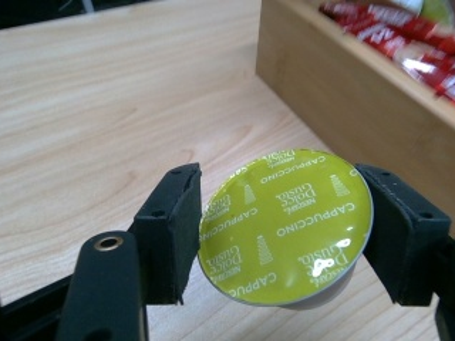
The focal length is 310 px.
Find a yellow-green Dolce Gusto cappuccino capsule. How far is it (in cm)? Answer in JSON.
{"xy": [286, 223], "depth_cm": 7.3}
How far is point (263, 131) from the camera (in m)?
0.238
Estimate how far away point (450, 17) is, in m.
0.221
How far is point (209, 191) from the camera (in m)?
0.200
